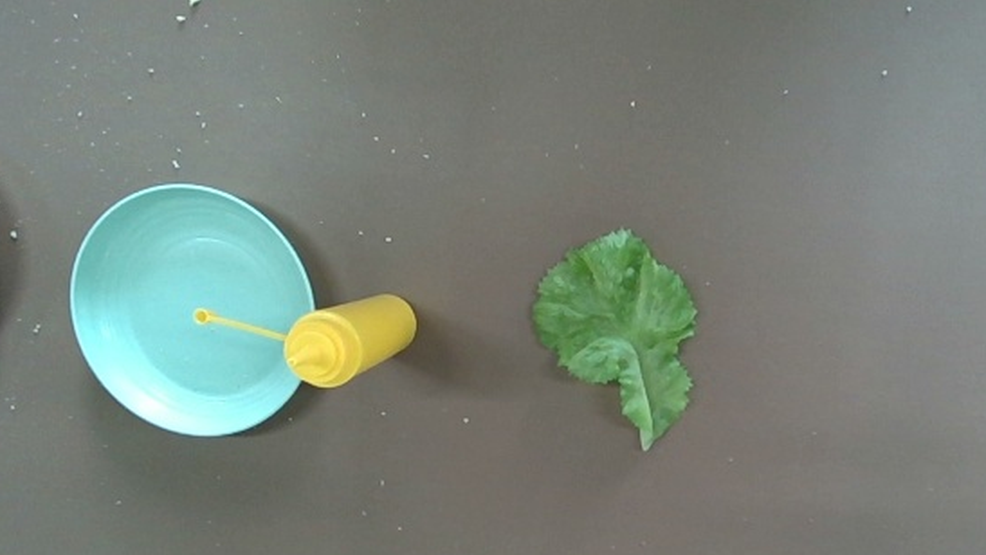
Operator: When adding a border on one side to centre the blue plate at (x=181, y=247), which side gets the border, left or right?
Robot: Left.
Operator: Seen from the camera, is the motion left or right when the hand shifts sideways from where the lettuce leaf at (x=613, y=310) is to where the yellow squeeze bottle at (x=332, y=345) is?
Robot: Left.
Operator: Quick one: tapping the lettuce leaf at (x=613, y=310) to move it farther from the yellow squeeze bottle at (x=332, y=345). right or left side, as seen in the image?
Robot: Left.
